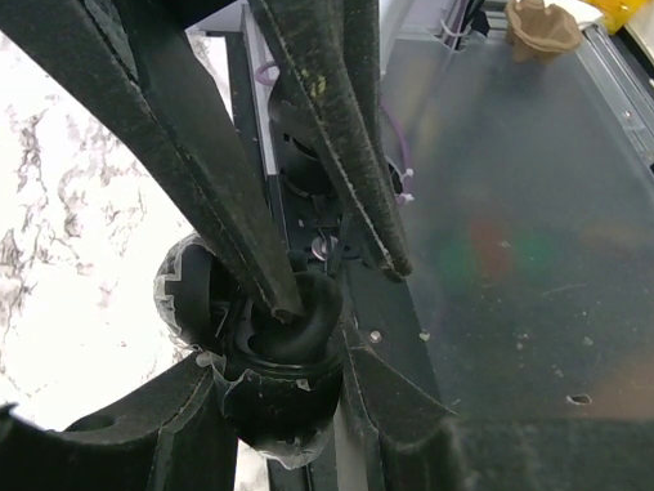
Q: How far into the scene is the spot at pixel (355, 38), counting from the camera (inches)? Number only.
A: 4.0
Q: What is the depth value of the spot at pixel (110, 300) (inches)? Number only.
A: 16.6
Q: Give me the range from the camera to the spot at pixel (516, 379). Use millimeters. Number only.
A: 460
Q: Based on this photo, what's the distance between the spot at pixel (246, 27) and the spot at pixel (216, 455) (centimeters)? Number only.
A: 67.1
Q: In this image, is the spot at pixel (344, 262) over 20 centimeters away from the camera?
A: yes
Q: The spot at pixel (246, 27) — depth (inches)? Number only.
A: 26.5
